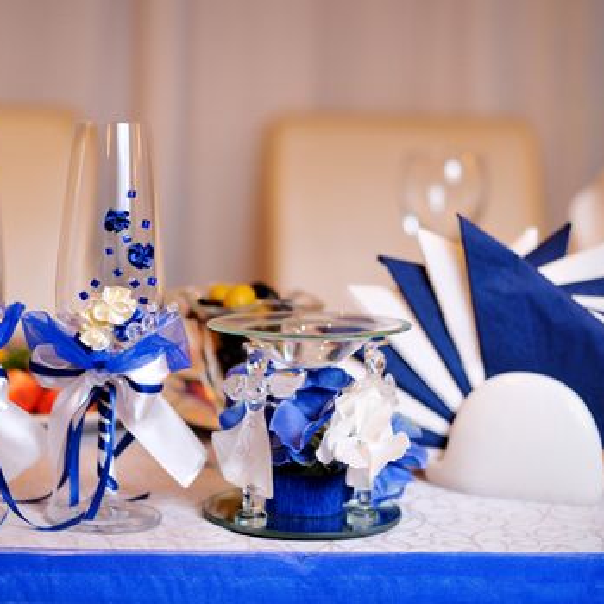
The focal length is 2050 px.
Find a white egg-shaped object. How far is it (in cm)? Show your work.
Pixel: (523, 444)
Edge pixels: (449, 437), (601, 449)
Apparent size = √((601 - 449)² + (449 - 437)²) = 152 px
Actual size ≈ 9.1 cm
Distance = focal length × actual size / apparent size = 2050 × 9.1 / 152 = 122.7 cm
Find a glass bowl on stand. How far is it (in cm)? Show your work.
Pixel: (314, 480)
Edge pixels: (299, 539), (306, 313)
Apparent size = √((306 - 299)² + (539 - 313)²) = 226 px
Actual size ≈ 12.7 cm
Distance = focal length × actual size / apparent size = 2050 × 12.7 / 226 = 115.2 cm
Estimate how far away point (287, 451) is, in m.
1.14
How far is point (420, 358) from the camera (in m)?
1.28
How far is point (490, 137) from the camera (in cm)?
222.2
